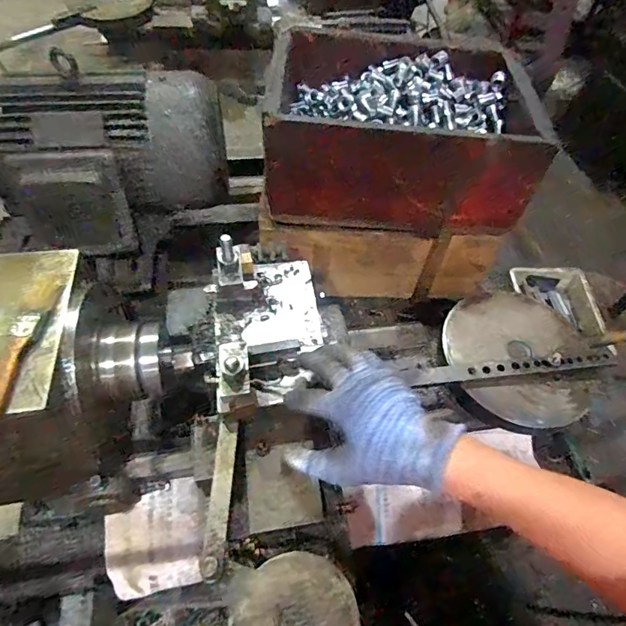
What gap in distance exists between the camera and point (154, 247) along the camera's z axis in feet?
2.333

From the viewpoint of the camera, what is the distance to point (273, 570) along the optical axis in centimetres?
38.8

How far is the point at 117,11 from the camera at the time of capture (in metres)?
1.102

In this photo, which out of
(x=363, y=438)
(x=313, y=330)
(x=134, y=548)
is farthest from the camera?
(x=134, y=548)

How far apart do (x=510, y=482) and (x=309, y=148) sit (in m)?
0.411

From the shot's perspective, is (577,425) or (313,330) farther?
(577,425)

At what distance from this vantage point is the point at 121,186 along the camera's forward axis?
57.7 centimetres

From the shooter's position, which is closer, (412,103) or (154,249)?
(412,103)

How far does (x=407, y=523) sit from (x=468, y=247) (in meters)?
0.384

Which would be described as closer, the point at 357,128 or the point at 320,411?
the point at 320,411

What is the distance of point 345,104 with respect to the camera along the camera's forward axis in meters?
0.616

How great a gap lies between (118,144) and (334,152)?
0.272 metres

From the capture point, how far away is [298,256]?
664 millimetres

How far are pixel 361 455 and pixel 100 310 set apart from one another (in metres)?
0.478

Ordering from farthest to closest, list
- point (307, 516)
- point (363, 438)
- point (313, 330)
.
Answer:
point (313, 330) > point (307, 516) > point (363, 438)

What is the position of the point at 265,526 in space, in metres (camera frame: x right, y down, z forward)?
(-0.042, 0.190, 0.418)

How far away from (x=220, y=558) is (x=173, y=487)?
0.189 metres

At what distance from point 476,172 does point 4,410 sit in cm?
52.3

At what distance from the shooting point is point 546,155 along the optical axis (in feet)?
1.663

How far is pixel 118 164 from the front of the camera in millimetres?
566

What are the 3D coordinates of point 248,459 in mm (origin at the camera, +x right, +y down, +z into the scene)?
(-62, 142, 456)

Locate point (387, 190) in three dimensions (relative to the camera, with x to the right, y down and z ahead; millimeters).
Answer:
(98, -160, 586)

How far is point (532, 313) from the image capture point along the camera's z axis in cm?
58.1
